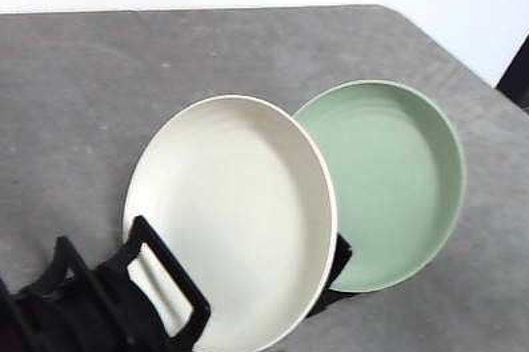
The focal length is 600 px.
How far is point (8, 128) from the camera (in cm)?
62.1
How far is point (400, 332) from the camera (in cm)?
58.7
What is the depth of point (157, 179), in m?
0.507
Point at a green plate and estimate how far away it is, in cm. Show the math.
Pixel: (391, 148)
Edge pixels: (367, 80), (409, 276)
Size in the image = √((409 - 367)² + (276 - 80)²) = 200 px
Physical size ≈ 18.7 cm
Depth = focal length · physical size / size in the image = 600 · 18.7 / 200 = 56.1 cm
